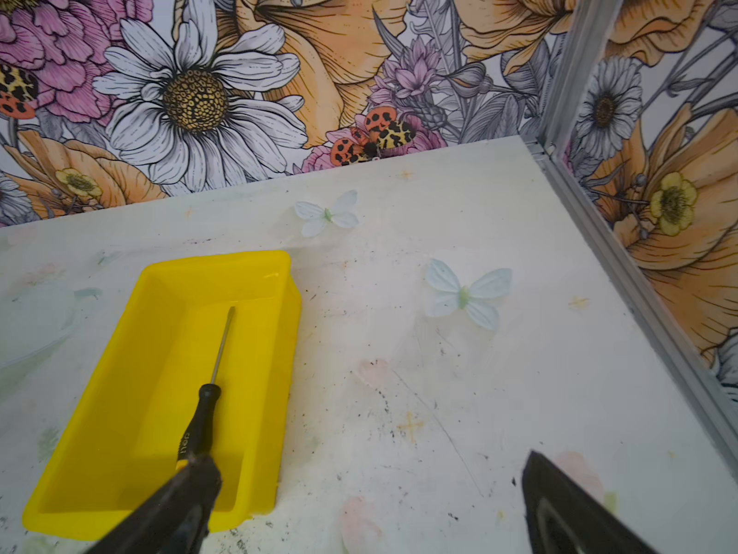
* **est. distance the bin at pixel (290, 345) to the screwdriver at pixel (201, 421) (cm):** 10.8
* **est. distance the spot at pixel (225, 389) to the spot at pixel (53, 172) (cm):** 52.5
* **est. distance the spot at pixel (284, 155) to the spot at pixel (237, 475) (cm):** 46.5
